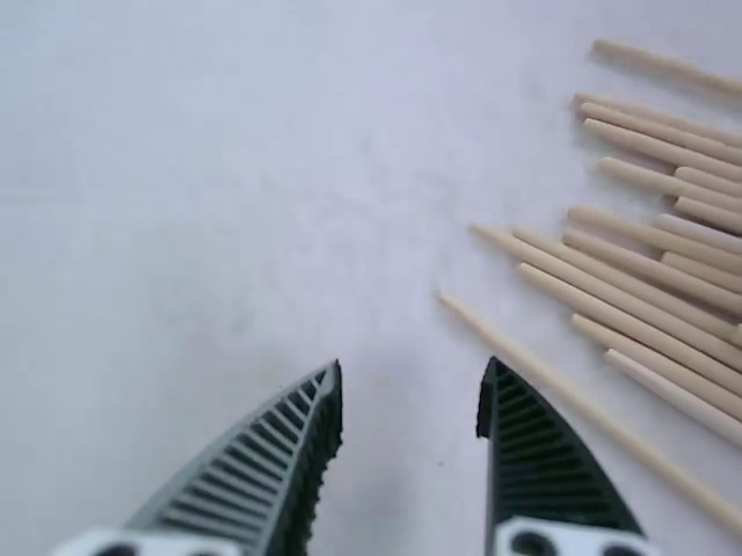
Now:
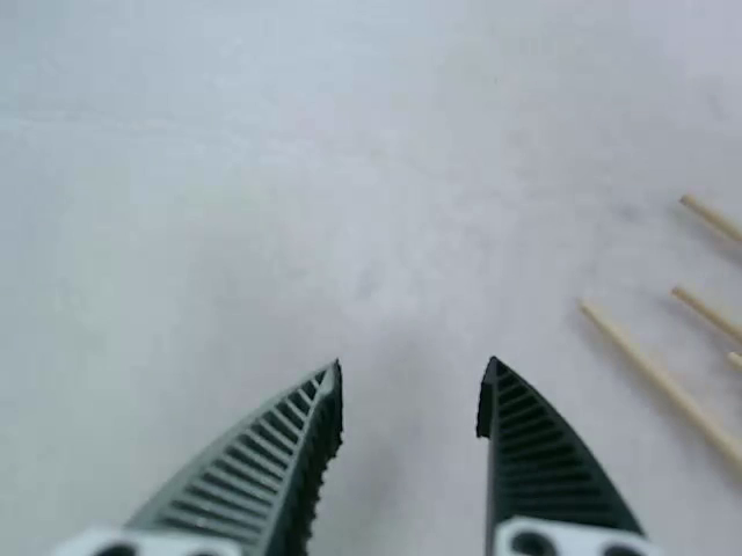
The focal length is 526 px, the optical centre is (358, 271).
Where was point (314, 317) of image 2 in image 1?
[199, 357]
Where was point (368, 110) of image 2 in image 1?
[222, 142]
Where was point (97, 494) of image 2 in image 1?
out of view
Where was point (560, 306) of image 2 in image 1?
[425, 299]
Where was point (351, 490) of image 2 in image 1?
hidden
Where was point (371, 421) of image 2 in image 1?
hidden
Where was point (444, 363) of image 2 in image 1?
hidden
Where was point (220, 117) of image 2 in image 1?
[79, 174]
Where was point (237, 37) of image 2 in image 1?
[85, 91]
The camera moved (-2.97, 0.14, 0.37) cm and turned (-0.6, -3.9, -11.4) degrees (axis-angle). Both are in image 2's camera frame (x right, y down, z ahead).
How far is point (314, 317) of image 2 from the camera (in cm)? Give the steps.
In image 1: (199, 357)
Lens distortion: small
Corrected for the turn = (199, 357) rotated by (0.6, 3.9, 11.4) degrees = (224, 321)
Shift in x = 224 - 314 = -90 px
Pixels from centre = 224 - 358 = -134 px
Depth = (focal length · move right - pixels from centre · move ahead) / shift = (526 · (-2.97) - (-134) · 0.37) / (-90) = (-1562.22 - (-49.58)) / (-90) = -1512.64 / (-90) = 16.8 cm
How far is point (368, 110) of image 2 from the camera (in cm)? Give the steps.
In image 1: (222, 142)
Lens distortion: small
Corrected for the turn = (222, 142) rotated by (0.6, 3.9, 11.4) degrees = (287, 117)
Shift in x = 287 - 368 = -81 px
Pixels from centre = 287 - 358 = -71 px
Depth = (focal length · move right - pixels from centre · move ahead) / shift = (526 · (-2.97) - (-71) · 0.37) / (-81) = (-1562.22 - (-26.27)) / (-81) = -1535.95 / (-81) = 19.0 cm
